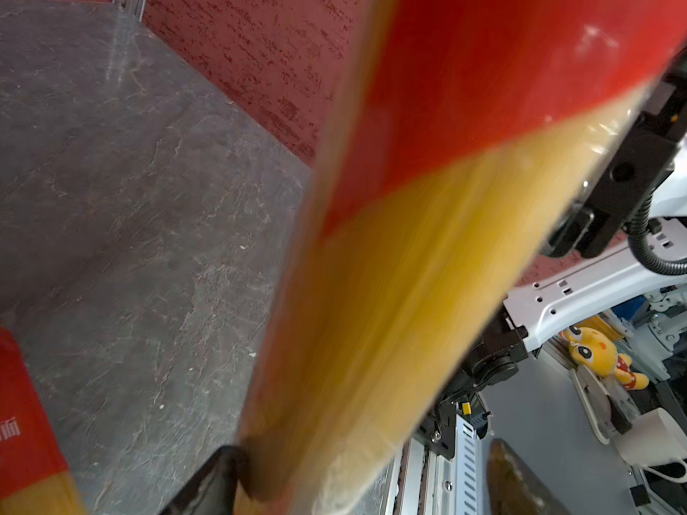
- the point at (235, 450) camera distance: 9.3 centimeters
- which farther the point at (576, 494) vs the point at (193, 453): The point at (576, 494)
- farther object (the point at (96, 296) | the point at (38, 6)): The point at (38, 6)
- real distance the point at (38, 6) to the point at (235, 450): 69.1 centimeters
